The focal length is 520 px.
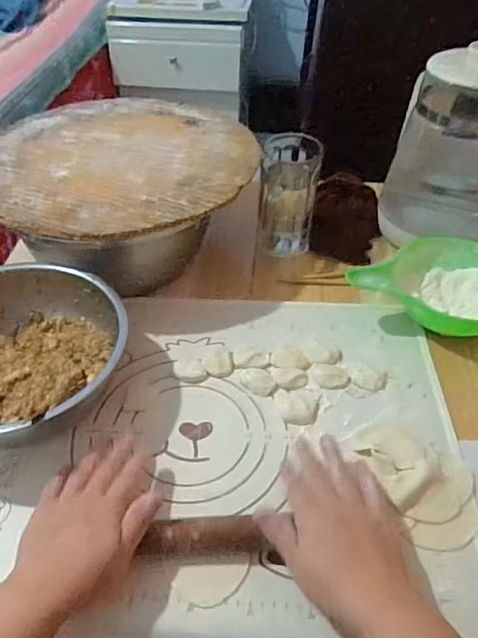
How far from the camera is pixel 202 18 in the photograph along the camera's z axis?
169.3 cm

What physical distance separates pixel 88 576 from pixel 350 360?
364mm

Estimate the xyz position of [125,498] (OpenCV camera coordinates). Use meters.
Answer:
(-0.094, 0.150, 0.414)

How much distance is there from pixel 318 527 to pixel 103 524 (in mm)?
166

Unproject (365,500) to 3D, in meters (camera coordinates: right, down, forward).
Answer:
(0.104, 0.151, 0.425)

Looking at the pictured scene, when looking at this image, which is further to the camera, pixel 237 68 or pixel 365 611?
pixel 237 68

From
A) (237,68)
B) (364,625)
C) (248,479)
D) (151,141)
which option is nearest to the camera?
(364,625)

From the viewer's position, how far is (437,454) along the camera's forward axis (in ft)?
1.653

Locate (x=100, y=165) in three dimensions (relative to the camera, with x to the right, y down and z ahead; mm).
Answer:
(-173, -189, 645)

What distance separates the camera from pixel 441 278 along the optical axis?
67.4 centimetres

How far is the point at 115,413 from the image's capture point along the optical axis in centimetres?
52.1

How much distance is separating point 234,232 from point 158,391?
0.269 m

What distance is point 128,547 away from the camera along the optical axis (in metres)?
0.382

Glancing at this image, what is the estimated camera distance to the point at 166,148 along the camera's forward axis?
0.677m

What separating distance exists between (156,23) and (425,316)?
5.084 ft

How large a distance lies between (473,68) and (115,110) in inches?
18.46

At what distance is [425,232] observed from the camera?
75.7cm

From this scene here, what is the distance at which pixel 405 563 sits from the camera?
15.29 inches

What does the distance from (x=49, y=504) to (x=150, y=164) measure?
0.422 m

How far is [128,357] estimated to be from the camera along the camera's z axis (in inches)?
23.00

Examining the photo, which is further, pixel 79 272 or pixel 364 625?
pixel 79 272

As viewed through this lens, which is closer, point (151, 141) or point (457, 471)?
point (457, 471)

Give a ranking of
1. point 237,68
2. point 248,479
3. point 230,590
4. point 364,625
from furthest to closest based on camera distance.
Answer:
point 237,68
point 248,479
point 230,590
point 364,625
